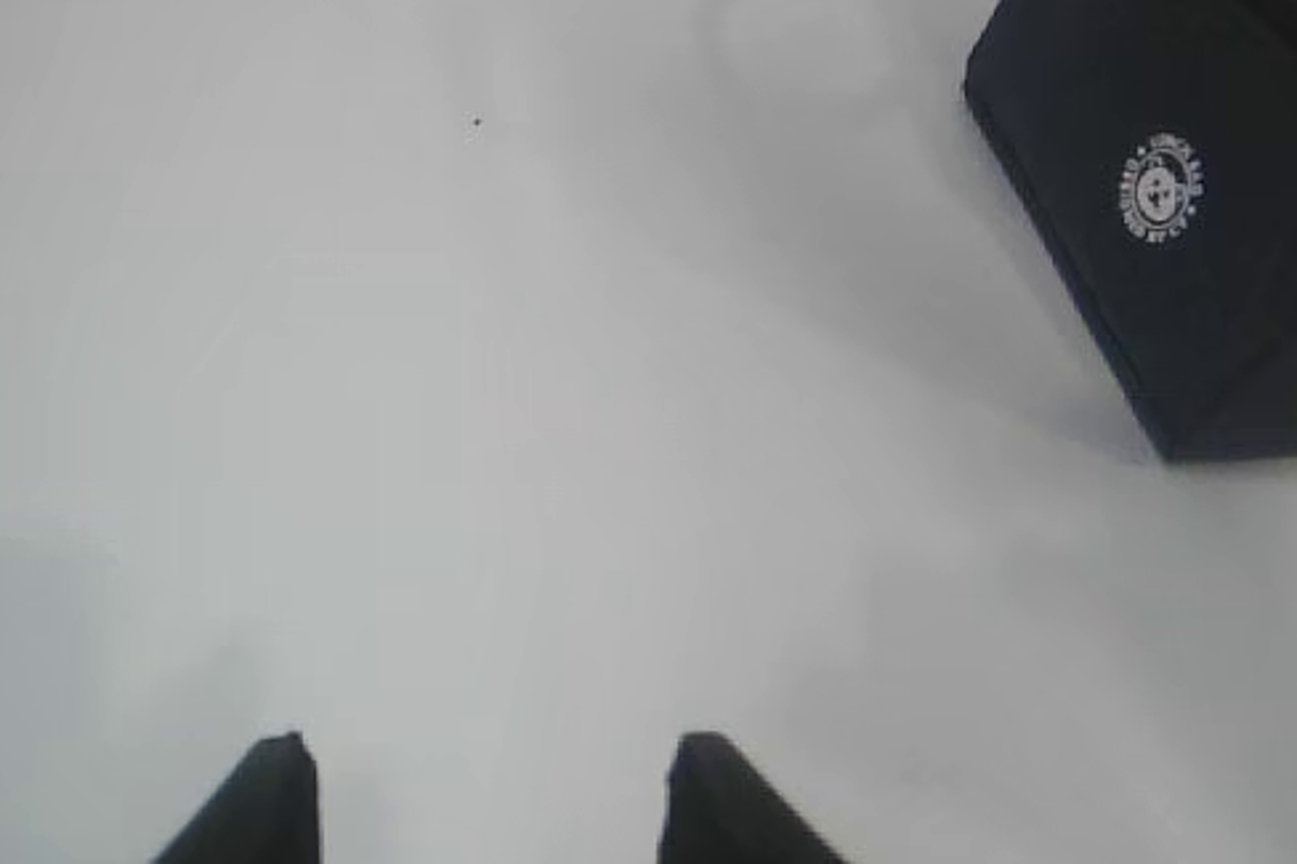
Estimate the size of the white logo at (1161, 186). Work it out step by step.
Real span ≈ 3.4 cm
Opposite edges: (1161, 134), (1161, 243)
Span in pixels = 243 - 134 = 109 px
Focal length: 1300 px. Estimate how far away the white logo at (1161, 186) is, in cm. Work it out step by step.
Distance from the camera = focal length × real span / span in pixels = 1300 × 3.4 / 109 = 40.6 cm
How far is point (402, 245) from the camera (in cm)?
51.9
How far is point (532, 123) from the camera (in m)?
0.562
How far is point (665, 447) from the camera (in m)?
0.450
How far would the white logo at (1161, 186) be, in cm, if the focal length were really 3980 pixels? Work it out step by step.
Distance from the camera = focal length × real span / span in pixels = 3980 × 3.4 / 109 = 124.1 cm
